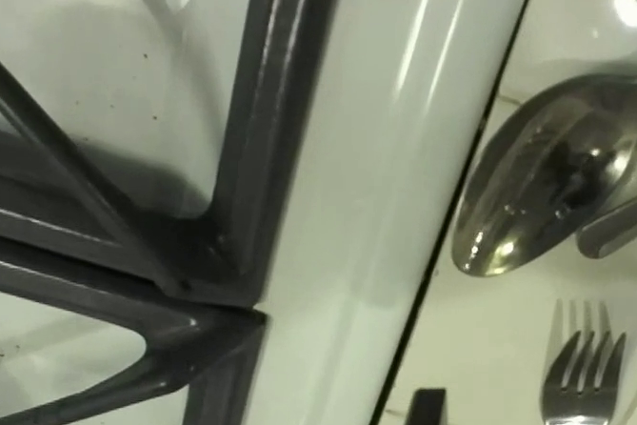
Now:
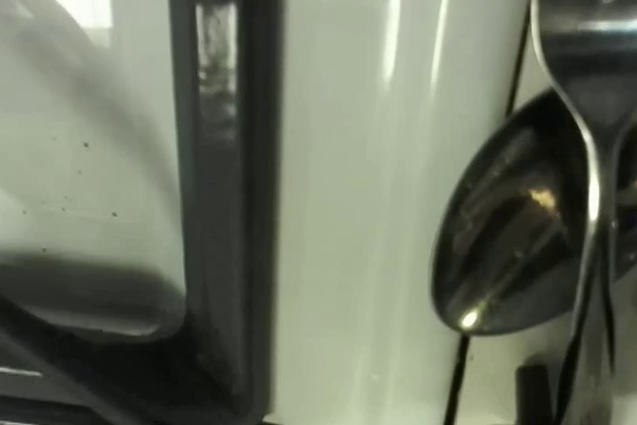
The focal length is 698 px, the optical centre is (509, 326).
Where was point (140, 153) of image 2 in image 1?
[190, 69]
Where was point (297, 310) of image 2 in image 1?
[304, 212]
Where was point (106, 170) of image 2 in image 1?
[158, 78]
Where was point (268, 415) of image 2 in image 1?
[258, 304]
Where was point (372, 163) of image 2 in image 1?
[389, 102]
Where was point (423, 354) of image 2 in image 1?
[398, 266]
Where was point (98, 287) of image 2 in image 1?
[125, 178]
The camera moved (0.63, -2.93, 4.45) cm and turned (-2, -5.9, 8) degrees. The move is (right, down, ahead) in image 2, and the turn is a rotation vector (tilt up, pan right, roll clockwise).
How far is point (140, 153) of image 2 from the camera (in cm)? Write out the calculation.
Match in image 1: (190, 69)
Lens distortion: small
Without the rotation = (190, 69) rotated by (2, 5.9, -8) degrees = (237, 94)
Parallax in x = 237 − 140 = 97 px
Pixels from centre = 237 − 509 = -272 px
Depth = (focal length × move right − pixels from centre × move ahead) ÷ parallax = (698 × 0.63 − (-272) × 4.45) ÷ 97 = (439.74 − (-1210.4)) ÷ 97 = 1650.14 ÷ 97 = 17.0 cm
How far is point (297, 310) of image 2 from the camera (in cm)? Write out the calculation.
Match in image 1: (304, 212)
Lens distortion: small
Without the rotation = (304, 212) rotated by (2, 5.9, -8) degrees = (364, 214)
Parallax in y = 214 − 310 = -96 px
Pixels from centre = 214 − 326 = -112 px
Depth = (focal length × move down − pixels from centre × move ahead) ÷ parallax = (698 × (-2.93) − (-112) × 4.45) ÷ (-96) = (-2045.14 − (-498.4)) ÷ (-96) = -1546.74 ÷ (-96) = 16.1 cm
